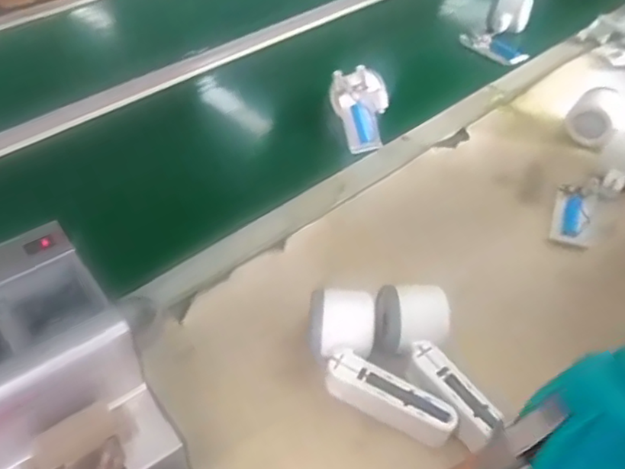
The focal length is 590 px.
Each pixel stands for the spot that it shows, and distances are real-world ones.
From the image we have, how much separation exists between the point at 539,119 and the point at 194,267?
47.7 cm

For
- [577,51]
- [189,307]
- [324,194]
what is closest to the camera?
[189,307]

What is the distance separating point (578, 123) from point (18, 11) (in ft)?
3.095

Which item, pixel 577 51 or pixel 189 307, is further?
pixel 577 51

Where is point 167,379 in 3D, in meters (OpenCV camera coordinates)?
(-0.122, 0.121, 0.484)

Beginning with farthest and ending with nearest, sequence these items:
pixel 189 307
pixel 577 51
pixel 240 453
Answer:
1. pixel 577 51
2. pixel 189 307
3. pixel 240 453

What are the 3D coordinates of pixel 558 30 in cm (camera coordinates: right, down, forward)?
(43.4, -36.4, 108.4)

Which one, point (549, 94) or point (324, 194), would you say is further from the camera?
point (549, 94)

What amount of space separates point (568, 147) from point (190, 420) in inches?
21.83

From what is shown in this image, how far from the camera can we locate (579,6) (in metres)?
1.063

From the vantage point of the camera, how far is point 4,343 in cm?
37.6

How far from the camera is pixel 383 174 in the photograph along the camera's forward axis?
0.703 m

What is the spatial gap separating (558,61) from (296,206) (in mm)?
542

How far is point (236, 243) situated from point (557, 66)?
0.634 meters

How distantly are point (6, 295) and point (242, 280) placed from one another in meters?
0.228

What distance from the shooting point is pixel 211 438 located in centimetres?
45.7

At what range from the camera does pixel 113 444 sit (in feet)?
1.194

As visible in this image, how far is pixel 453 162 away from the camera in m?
0.720

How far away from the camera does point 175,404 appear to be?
0.470m

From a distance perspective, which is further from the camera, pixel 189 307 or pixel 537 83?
pixel 537 83

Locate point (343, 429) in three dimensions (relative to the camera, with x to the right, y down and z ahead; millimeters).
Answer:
(23, 154, 472)

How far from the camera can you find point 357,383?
0.468 metres

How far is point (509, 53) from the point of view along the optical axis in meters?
0.922
